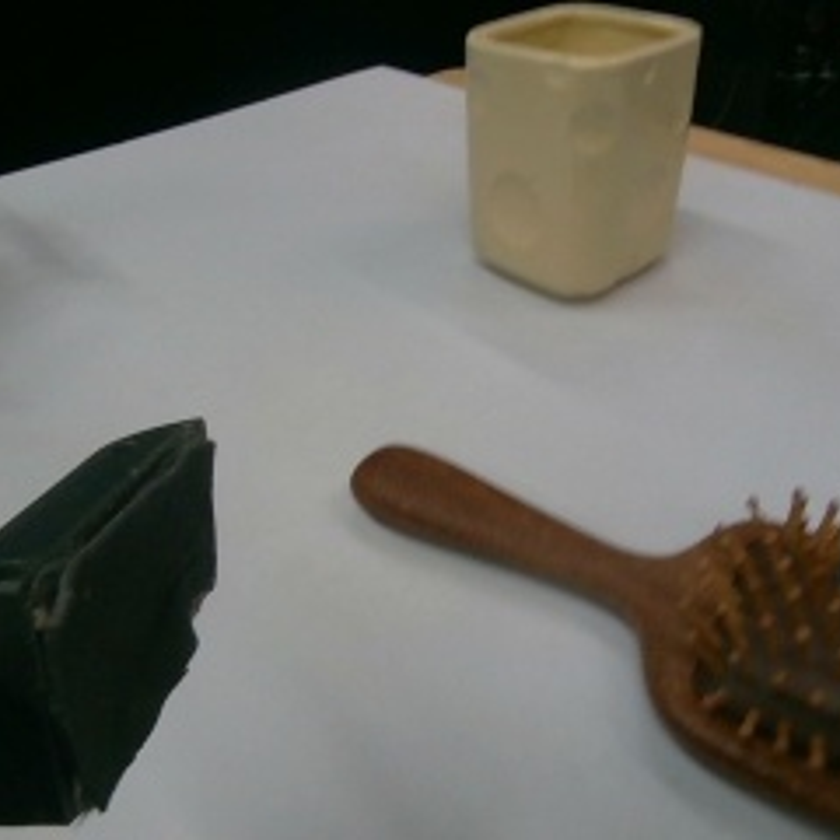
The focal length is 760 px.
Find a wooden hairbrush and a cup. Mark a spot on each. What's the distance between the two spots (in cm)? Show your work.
Wooden hairbrush: at (792, 694), depth ~ 17.7 cm
Cup: at (582, 68), depth ~ 28.9 cm
Difference in the image plane ~ 20.1 cm
Depth difference = 28.9 - 17.7 = 11.2 cm
Total distance = sqrt(difference in the image plane**2 + depth difference**2) = sqrt(20.1**2 + 11.2**2) = 23.0 cm
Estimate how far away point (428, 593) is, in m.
0.236
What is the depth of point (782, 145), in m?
1.772
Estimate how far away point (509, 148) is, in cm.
33.1
